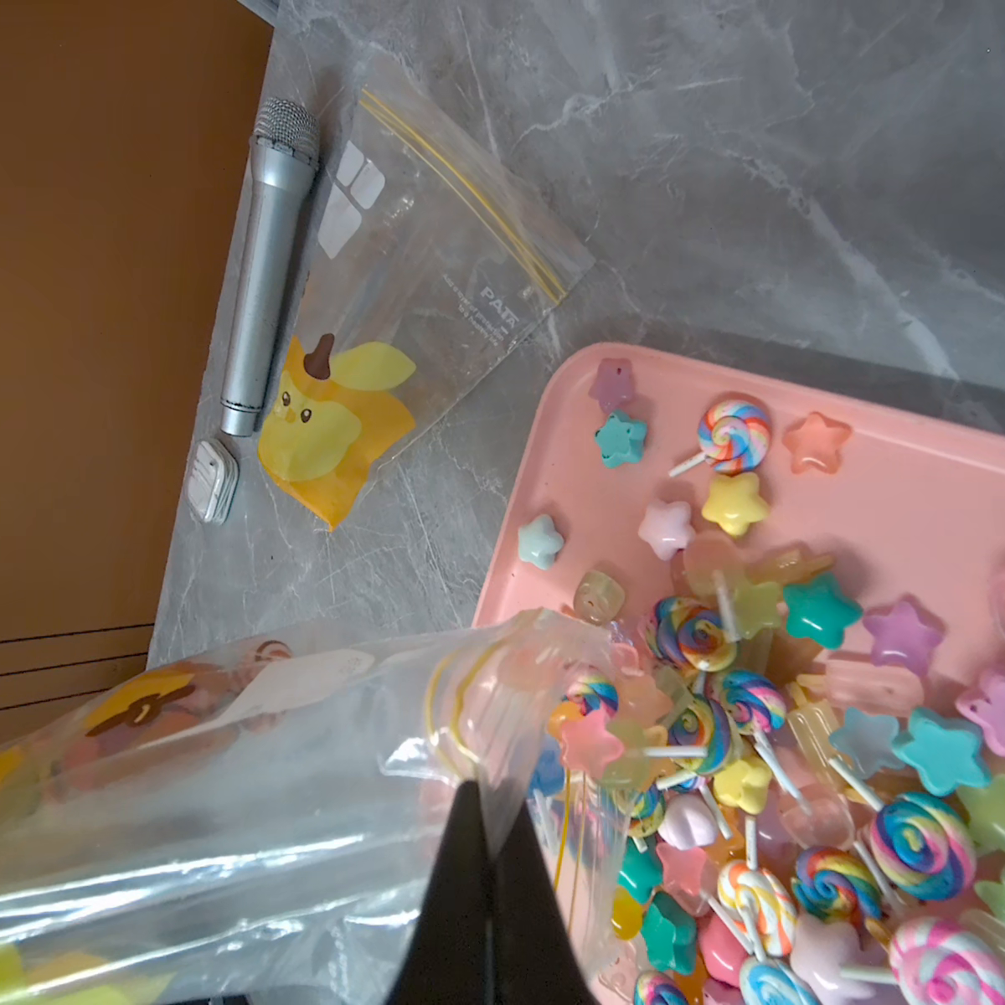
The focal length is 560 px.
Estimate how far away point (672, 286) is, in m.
0.250
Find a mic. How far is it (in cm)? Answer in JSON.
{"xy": [287, 131], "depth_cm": 39.5}
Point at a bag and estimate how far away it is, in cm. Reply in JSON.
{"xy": [444, 260], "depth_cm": 29.2}
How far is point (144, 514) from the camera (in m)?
0.584
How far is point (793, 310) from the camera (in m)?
0.219
